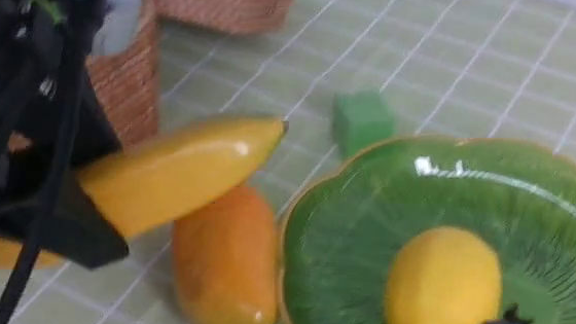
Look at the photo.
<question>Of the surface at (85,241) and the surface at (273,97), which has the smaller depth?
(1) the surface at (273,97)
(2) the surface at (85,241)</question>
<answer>(2) the surface at (85,241)</answer>
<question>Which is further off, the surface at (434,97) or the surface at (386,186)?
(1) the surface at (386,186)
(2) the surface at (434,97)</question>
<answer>(2) the surface at (434,97)</answer>
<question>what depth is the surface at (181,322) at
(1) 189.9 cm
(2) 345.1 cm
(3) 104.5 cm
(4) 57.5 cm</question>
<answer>(4) 57.5 cm</answer>
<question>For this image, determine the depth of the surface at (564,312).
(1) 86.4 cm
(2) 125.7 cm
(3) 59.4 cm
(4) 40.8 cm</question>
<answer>(3) 59.4 cm</answer>
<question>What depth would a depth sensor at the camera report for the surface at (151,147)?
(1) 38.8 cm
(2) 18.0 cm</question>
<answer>(1) 38.8 cm</answer>
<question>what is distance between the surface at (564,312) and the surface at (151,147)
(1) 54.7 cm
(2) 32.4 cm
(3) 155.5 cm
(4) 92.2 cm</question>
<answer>(2) 32.4 cm</answer>
